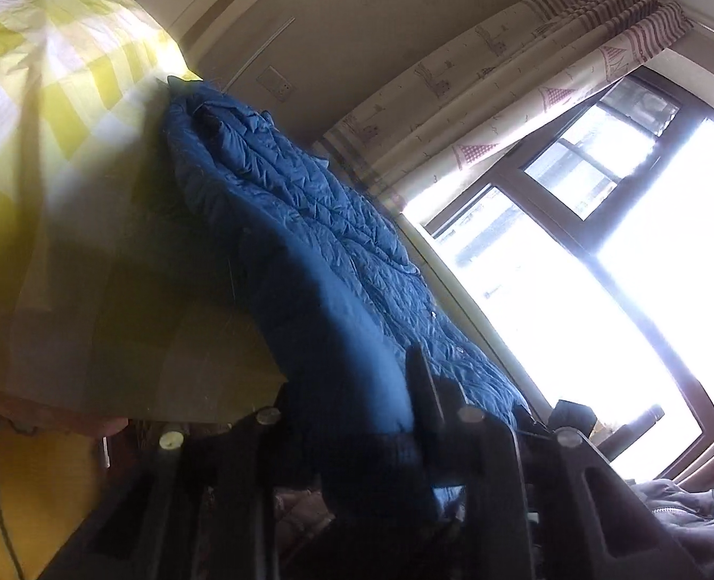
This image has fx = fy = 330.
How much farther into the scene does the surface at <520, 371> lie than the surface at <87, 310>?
54.4 cm
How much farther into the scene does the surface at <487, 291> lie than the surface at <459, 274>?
32.6 cm
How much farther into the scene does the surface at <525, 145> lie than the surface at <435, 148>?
31.8 cm
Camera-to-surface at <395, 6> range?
105.2 cm
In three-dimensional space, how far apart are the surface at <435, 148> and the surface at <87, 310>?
99.9 cm
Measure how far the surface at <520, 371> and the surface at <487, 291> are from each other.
60.1 cm
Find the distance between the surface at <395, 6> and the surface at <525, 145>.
88.4 cm
